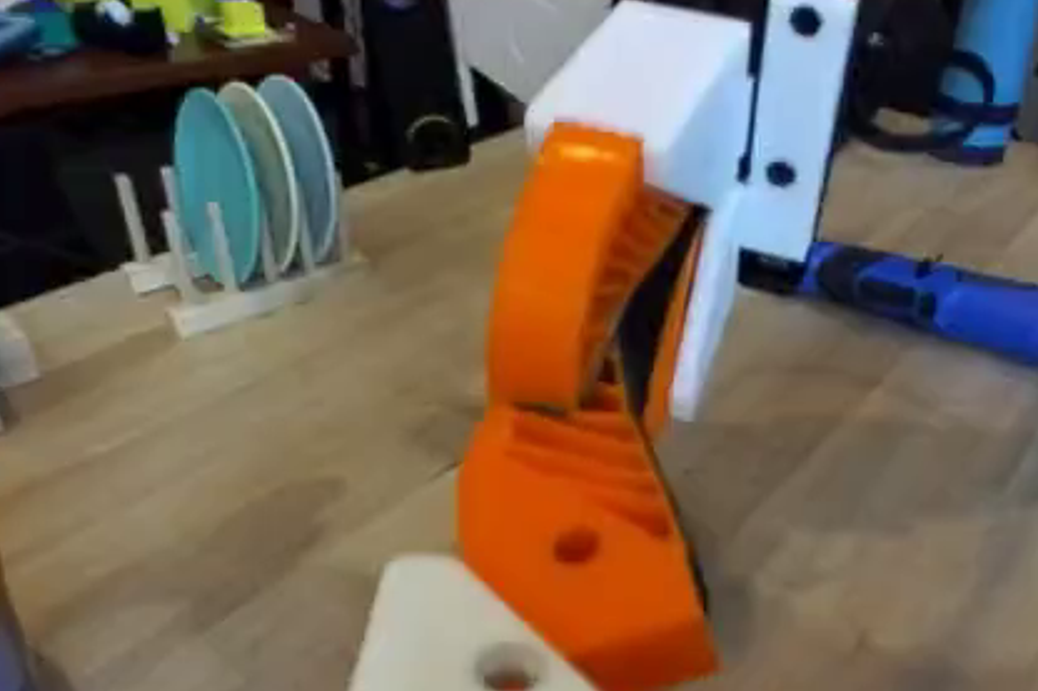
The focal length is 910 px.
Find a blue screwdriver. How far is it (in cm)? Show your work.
Position in the image: (1024, 320)
Endpoints: (941, 336), (957, 268)
Apparent size = sqrt((957 - 941)^2 + (336 - 268)^2) = 70 px
Actual size ≈ 4.3 cm
Distance = focal length * actual size / apparent size = 910 * 4.3 / 70 = 55.9 cm
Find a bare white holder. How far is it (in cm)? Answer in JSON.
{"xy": [240, 298], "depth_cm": 55.0}
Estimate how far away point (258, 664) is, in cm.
35.0
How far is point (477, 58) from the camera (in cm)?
30.1
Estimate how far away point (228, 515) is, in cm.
41.6
